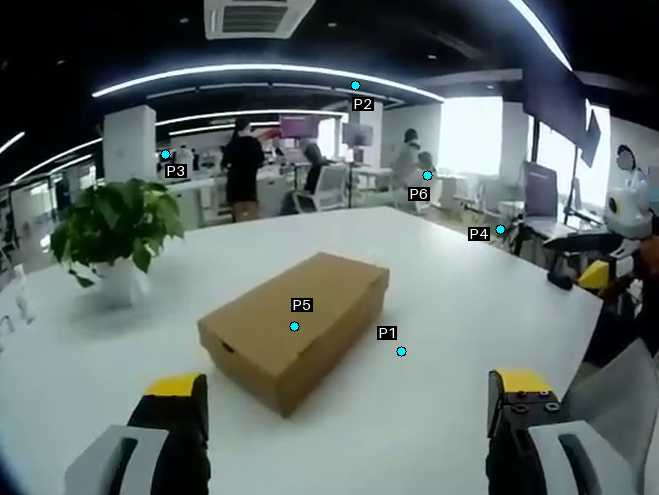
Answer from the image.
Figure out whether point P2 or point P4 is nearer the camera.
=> Point P4
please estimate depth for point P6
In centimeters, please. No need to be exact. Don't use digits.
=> Three hundred centimetres
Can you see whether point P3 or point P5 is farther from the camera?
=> Point P3
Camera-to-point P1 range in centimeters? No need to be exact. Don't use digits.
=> Thirty-eight centimetres
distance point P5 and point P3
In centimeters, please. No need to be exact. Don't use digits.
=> Six hundred seventy-seven centimetres
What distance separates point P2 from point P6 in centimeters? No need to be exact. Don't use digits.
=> Three hundred forty-one centimetres
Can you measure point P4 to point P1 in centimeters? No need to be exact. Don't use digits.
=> Two hundred fifty-six centimetres
